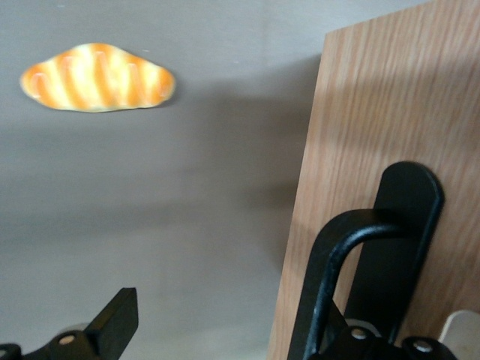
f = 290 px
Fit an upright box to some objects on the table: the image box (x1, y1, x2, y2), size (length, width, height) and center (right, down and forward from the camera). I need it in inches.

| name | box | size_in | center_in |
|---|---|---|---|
| orange bread toy | [20, 44, 175, 112] | [5.3, 2.4, 1.3] | [-5.3, -3.9, 11.3] |

